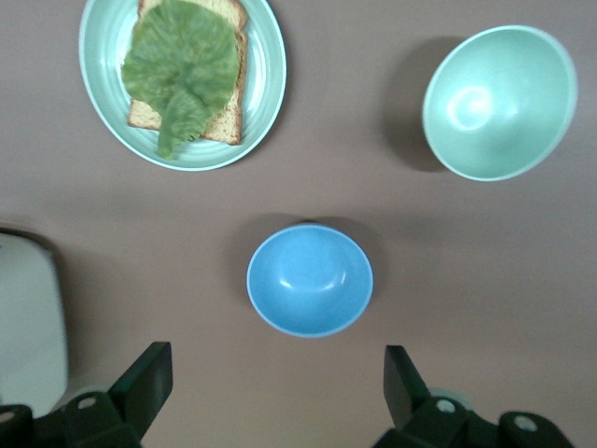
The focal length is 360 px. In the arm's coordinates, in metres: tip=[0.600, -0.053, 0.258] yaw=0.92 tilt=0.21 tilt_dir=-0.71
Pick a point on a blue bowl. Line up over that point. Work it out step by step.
Blue bowl: at (310, 274)
Where the gripper would land: (293, 223)
Gap right in the image: about 0.017 m
Gap up in the image: about -0.076 m
Image right, in the arm's axes = (cos(yaw), sin(yaw)) = (cos(0.92), sin(0.92)) = (0.606, 0.796)
Image up, in the arm's axes = (-sin(yaw), cos(yaw)) = (-0.796, 0.606)
Move = gap right * image right + gap up * image up = 0.017 * (0.606, 0.796) + (-0.076) * (-0.796, 0.606) = (0.071, -0.033) m
New position = tip + move = (0.600, -0.053) + (0.071, -0.033) = (0.671, -0.086) m
Length of the move = sqrt(0.071^2 + (-0.033)^2) = 0.078 m
Lined up before moving (within 0.02 m)? 0.078 >= 0.02, so no
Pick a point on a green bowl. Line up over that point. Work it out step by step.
Green bowl: at (500, 103)
Where the gripper would land: (293, 223)
Gap right in the image: about 0.213 m
Gap up in the image: about 0.118 m
Image right, in the arm's axes = (cos(yaw), sin(yaw)) = (cos(0.92), sin(0.92)) = (0.606, 0.796)
Image up, in the arm's axes = (-sin(yaw), cos(yaw)) = (-0.796, 0.606)
Move = gap right * image right + gap up * image up = 0.213 * (0.606, 0.796) + 0.118 * (-0.796, 0.606) = (0.035, 0.241) m
New position = tip + move = (0.600, -0.053) + (0.035, 0.241) = (0.635, 0.188) m
Length of the move = sqrt(0.035^2 + 0.241^2) = 0.244 m
Lined up before moving (within 0.02 m)? 0.244 >= 0.02, so no
